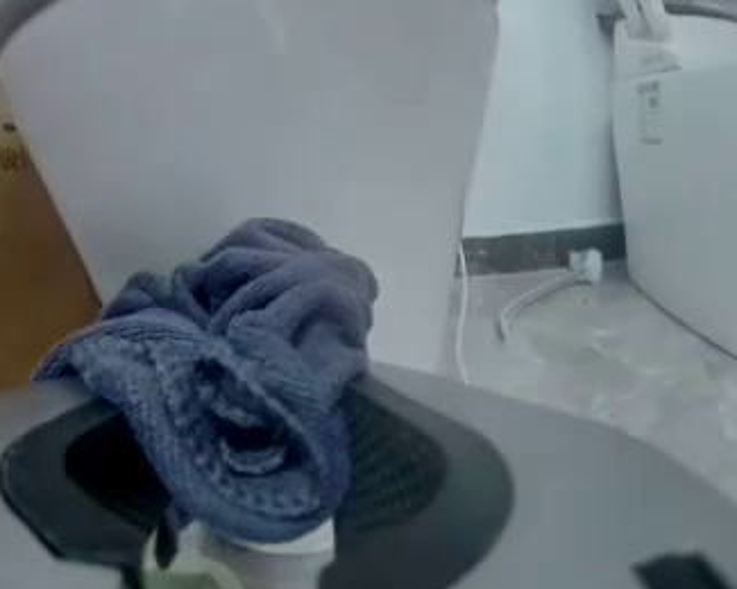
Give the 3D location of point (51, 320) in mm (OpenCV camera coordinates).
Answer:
(-358, 58, 296)

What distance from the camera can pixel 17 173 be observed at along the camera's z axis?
0.693 ft

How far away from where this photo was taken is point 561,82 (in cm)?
64.3

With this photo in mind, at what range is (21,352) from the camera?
25.6cm

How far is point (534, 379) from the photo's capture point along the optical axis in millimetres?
503

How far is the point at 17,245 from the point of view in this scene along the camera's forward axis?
23.2 centimetres

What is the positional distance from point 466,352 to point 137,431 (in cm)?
55.2

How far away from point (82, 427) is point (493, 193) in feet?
2.620

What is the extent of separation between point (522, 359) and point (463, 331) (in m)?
0.115

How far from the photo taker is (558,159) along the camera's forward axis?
2.348ft

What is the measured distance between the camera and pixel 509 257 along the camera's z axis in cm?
80.9

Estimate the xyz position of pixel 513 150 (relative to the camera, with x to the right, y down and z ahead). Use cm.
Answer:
(32.6, -28.6, 70.3)

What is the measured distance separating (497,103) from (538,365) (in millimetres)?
505

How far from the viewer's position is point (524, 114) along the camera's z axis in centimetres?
66.9

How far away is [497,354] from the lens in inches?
22.20

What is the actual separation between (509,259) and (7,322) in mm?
903

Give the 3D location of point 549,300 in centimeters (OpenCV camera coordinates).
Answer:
(35.8, 2.4, 69.6)
